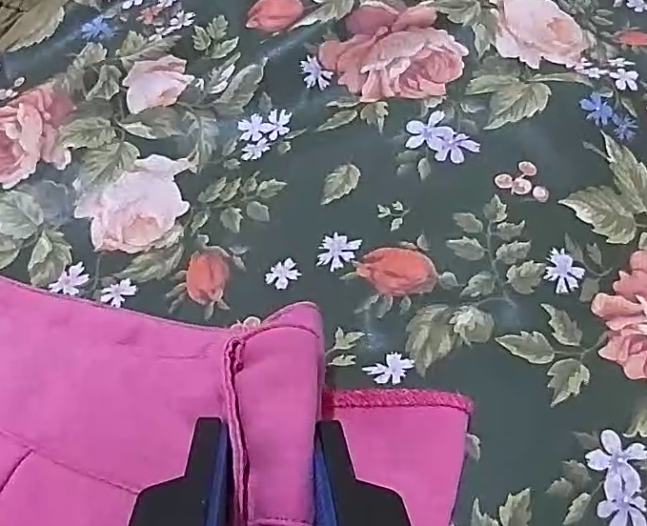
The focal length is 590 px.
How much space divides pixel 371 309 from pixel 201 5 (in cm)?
19.5

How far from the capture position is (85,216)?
21.4 cm

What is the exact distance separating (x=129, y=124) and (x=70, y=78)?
0.126 feet

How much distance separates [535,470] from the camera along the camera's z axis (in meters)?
0.14

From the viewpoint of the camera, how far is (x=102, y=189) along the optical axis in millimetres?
219

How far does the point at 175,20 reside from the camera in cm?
27.4

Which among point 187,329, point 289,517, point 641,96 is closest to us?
point 289,517

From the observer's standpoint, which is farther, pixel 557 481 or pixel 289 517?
pixel 557 481

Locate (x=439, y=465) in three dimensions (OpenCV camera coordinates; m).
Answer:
(0.028, 0.047, 0.132)

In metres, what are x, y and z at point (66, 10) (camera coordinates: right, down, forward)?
(-0.139, -0.144, 0.284)

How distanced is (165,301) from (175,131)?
0.284 ft

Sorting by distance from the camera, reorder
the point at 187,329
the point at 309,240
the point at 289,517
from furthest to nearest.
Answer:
1. the point at 309,240
2. the point at 187,329
3. the point at 289,517

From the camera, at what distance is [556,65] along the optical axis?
23.8 centimetres

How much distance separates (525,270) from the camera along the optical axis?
179 millimetres

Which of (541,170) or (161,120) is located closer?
(541,170)

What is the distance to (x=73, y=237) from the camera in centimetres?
20.9

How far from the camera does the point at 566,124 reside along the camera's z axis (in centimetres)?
21.3

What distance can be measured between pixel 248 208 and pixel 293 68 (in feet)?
0.25

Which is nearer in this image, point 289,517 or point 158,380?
point 289,517

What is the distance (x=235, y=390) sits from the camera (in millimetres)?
128

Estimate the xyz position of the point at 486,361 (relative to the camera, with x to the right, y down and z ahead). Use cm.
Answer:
(4.6, 2.7, 15.9)

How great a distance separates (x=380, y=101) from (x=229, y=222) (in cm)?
8.0

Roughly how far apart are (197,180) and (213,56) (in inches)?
2.80
